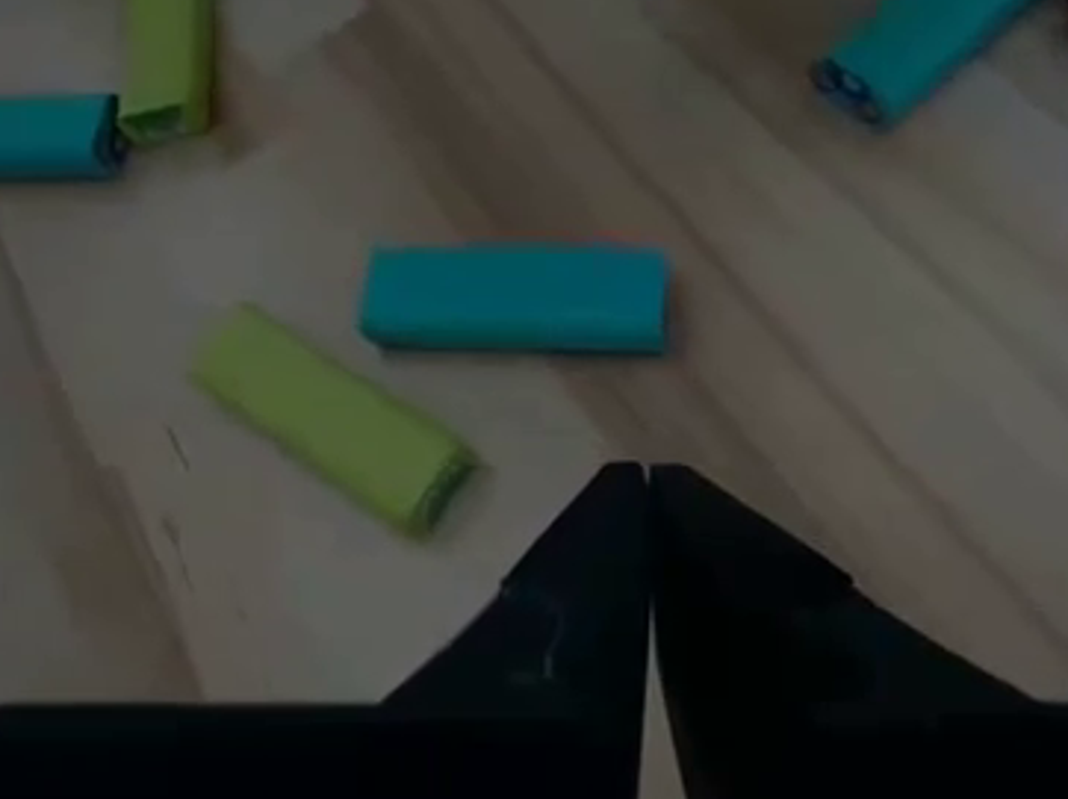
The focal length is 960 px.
Operator: Find the real distance, not the image one, between the cyan block at (511, 296) and the yellow-green block at (331, 414). (Unit: mm)
Robot: The estimated distance from the yellow-green block at (331, 414) to the cyan block at (511, 296) is 52mm.
Operator: How much jaw opening does the yellow-green block at (331, 414) require? (Unit: mm)
Robot: Width-wise, the yellow-green block at (331, 414) comes in at 25mm.
